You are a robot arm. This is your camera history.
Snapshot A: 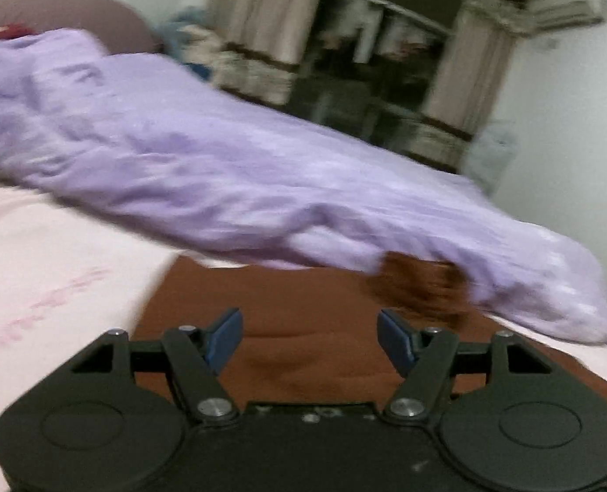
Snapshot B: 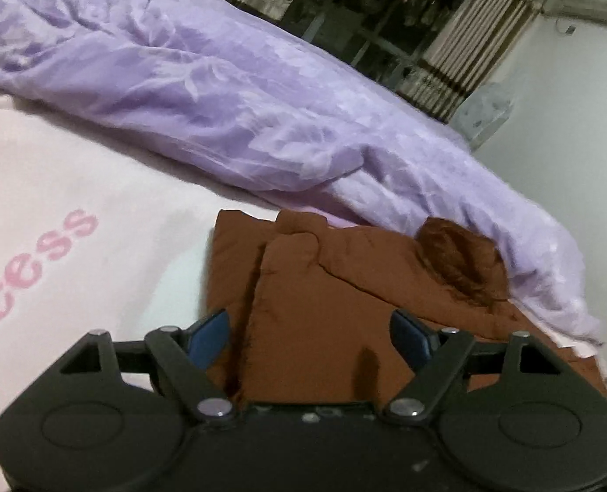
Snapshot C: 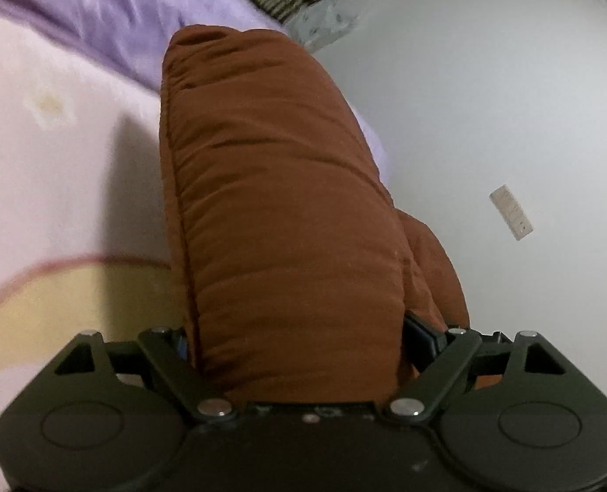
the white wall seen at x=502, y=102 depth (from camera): 130.2 cm
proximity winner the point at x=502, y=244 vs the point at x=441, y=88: The point at x=502, y=244
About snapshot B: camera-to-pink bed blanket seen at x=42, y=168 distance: 19.5 cm
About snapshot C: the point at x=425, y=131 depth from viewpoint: 150.3 cm
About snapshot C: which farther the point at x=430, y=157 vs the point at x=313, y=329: The point at x=430, y=157
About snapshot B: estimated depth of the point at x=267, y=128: 32.5 cm
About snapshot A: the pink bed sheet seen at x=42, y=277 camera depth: 26.3 cm
